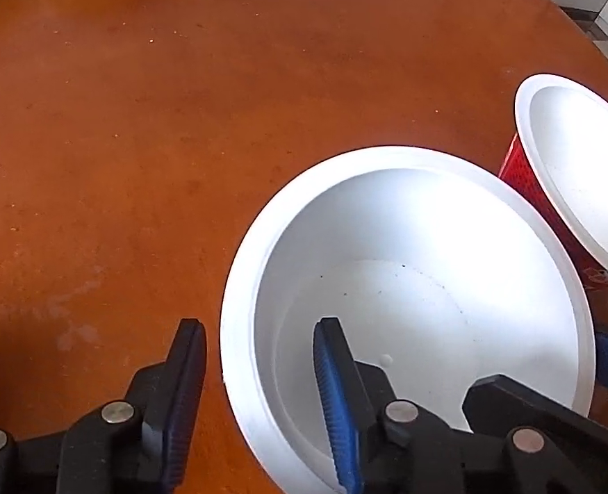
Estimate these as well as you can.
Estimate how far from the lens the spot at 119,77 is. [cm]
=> Roughly 18 cm
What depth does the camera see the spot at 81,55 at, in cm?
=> Roughly 19 cm
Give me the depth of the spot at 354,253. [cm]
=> Roughly 15 cm
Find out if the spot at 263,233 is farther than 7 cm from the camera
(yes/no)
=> Yes
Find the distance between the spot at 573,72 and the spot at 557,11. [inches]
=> Roughly 5 in
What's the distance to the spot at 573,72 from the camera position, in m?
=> Roughly 0.28 m
